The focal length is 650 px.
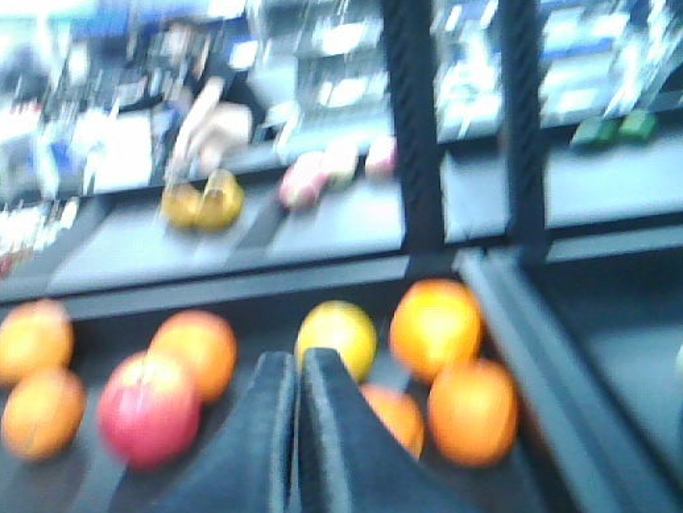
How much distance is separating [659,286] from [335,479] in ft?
2.65

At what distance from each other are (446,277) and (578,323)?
0.15 m

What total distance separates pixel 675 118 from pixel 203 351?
1304mm

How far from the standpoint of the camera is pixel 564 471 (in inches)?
17.59

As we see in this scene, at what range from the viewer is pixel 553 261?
2.586 ft

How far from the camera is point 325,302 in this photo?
32.42 inches

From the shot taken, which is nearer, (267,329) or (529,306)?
(529,306)

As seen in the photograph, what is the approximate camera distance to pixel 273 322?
835 mm

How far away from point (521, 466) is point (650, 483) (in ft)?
0.46

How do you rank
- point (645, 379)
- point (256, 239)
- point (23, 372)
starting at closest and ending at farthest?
point (645, 379)
point (23, 372)
point (256, 239)

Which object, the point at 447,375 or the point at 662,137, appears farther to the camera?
the point at 662,137

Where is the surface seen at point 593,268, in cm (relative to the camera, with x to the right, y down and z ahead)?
(29.5, 1.3, 79.1)

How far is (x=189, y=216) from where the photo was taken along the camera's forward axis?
1.35 metres

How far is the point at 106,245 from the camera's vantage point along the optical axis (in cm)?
136.2

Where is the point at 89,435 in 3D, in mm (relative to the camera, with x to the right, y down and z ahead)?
(-267, 190, 684)

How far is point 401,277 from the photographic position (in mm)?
811

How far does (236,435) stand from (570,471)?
0.41 m

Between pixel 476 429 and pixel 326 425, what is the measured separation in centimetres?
47.3

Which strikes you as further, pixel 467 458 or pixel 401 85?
pixel 401 85

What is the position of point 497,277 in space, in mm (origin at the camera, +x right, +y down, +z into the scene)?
(178, 24, 764)

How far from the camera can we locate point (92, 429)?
0.69 m

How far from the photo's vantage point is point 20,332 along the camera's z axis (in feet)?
2.50

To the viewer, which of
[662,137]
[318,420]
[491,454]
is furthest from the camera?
[662,137]
